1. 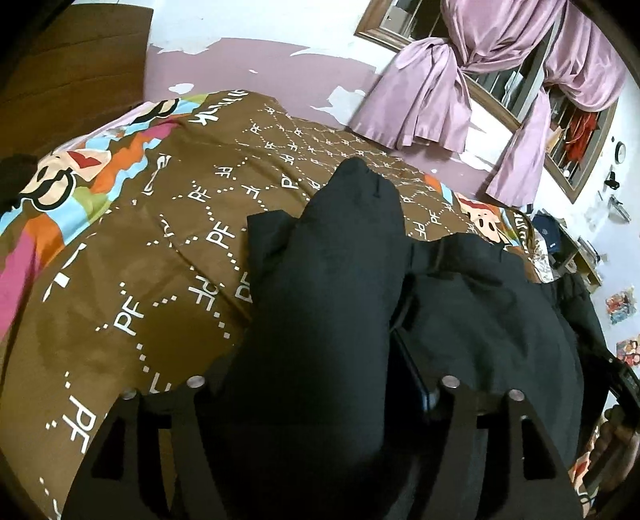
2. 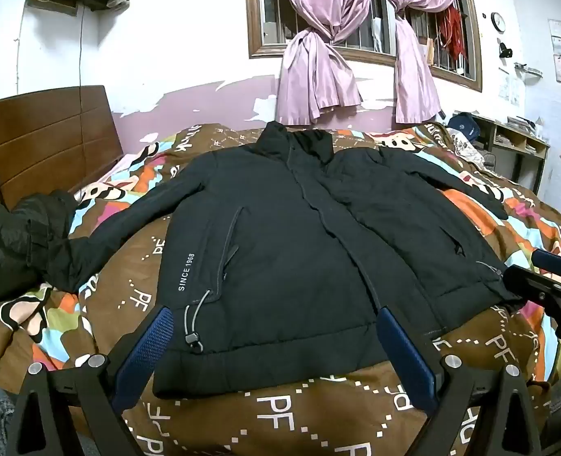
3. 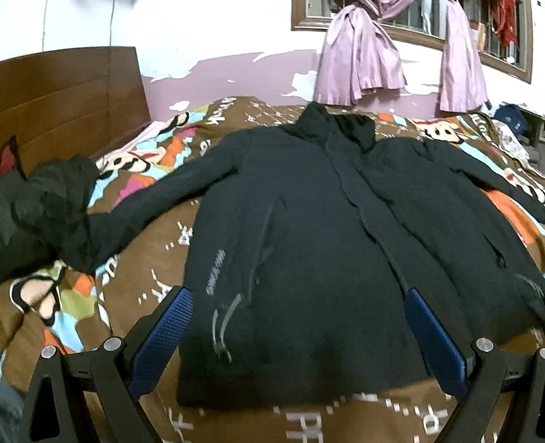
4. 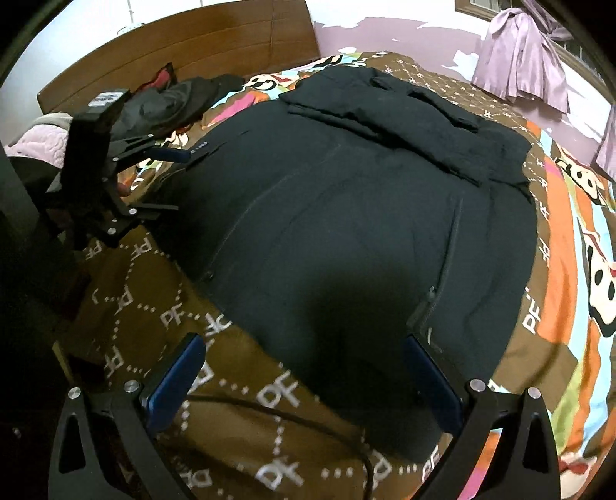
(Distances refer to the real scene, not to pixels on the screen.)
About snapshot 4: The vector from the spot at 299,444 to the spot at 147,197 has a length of 0.384m.
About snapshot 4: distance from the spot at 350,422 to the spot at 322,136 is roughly 0.351m
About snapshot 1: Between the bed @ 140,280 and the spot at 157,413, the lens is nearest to the spot at 157,413.
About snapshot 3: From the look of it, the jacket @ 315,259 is 0.226m from the camera.
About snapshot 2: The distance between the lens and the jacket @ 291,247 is 0.245m.
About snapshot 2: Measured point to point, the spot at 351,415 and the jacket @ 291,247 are 0.161m apart.
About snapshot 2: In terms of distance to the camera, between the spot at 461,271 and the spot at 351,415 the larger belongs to the spot at 461,271.
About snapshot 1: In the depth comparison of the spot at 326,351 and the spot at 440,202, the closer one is the spot at 326,351.
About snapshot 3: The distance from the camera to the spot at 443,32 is 0.953m.
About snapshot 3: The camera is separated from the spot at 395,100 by 1.217m.
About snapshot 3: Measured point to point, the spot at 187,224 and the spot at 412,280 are 0.274m apart.
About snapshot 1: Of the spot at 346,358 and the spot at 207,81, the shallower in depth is the spot at 346,358.
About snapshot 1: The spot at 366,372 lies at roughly 0.082m from the camera.
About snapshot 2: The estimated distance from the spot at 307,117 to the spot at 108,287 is 1.236m.
